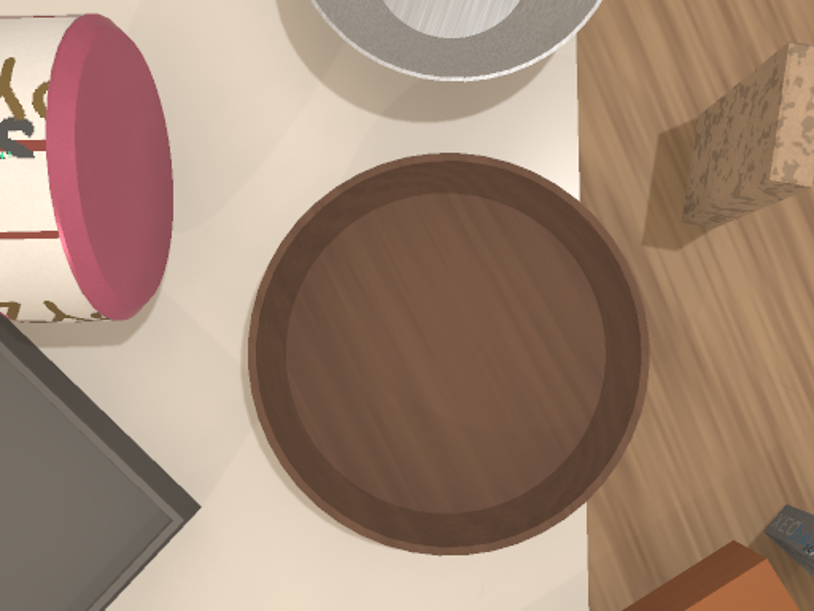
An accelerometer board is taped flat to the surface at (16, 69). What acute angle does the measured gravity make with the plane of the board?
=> 68 degrees
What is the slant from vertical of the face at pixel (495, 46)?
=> 44 degrees
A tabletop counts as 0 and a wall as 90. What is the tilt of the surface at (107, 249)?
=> 90 degrees
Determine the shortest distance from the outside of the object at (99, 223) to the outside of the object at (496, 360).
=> 30 mm
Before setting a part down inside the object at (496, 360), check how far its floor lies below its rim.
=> 19 mm
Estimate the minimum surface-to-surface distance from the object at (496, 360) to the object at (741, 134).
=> 29 mm
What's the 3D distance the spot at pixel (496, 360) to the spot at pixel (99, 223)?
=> 130 mm
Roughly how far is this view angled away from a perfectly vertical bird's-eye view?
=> 4 degrees
